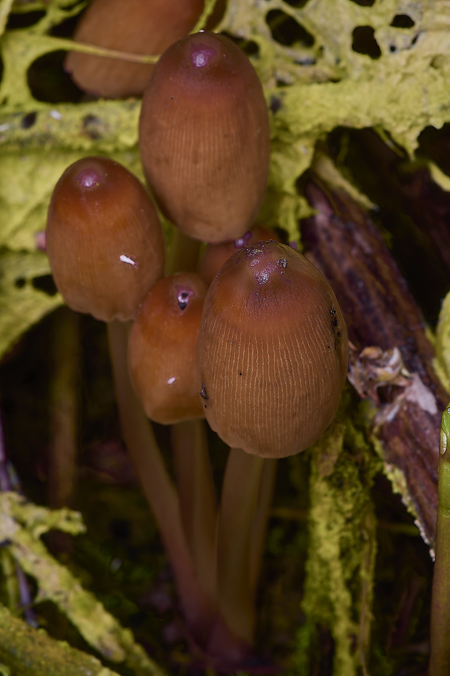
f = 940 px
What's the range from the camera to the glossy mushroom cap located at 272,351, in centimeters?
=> about 8cm
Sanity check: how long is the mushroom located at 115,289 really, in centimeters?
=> about 5cm
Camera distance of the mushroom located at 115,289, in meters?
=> about 0.09m
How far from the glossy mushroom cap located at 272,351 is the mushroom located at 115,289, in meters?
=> about 0.02m
